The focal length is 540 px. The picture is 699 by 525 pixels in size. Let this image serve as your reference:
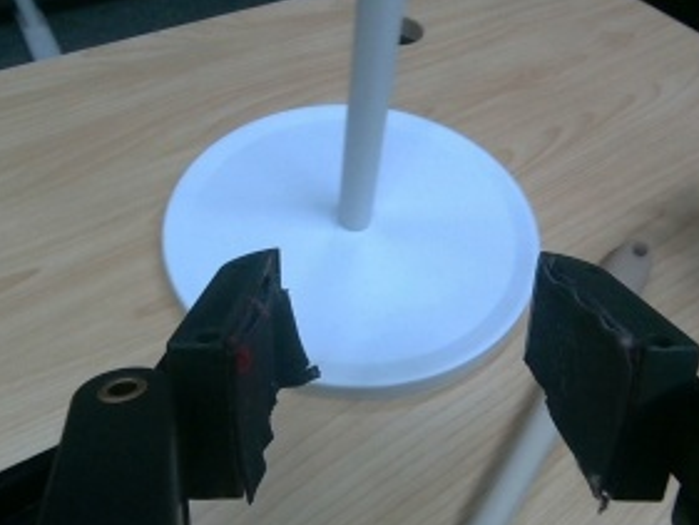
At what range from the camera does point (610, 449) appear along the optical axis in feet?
0.25

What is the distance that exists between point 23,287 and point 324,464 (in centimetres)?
18.1

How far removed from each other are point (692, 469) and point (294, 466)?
0.18 m

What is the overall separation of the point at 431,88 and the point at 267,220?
0.18 meters

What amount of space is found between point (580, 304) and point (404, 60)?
1.259ft

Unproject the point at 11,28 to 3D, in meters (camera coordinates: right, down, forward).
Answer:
(-0.912, -0.631, 1.477)

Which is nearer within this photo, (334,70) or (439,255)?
(439,255)

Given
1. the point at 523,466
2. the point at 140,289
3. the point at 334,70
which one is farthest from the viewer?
the point at 334,70

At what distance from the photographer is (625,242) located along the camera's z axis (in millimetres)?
312

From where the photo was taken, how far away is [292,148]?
1.127 ft

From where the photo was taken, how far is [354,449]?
0.24 m

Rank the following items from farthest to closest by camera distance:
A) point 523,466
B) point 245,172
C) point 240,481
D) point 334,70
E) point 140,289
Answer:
point 334,70
point 245,172
point 140,289
point 523,466
point 240,481

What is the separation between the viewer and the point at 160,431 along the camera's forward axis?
62mm

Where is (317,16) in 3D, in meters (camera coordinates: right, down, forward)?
(-0.027, -0.210, 0.466)

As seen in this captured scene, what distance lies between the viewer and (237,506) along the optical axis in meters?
0.22

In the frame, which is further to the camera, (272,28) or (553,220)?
(272,28)

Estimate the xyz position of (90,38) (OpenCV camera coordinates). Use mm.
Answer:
(-702, -608, 1485)

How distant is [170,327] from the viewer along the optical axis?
0.27 meters

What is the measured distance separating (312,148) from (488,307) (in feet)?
0.50

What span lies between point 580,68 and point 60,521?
0.48m

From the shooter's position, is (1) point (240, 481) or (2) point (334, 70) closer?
(1) point (240, 481)

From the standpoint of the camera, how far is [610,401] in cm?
7.7

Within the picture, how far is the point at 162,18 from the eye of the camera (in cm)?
157.5
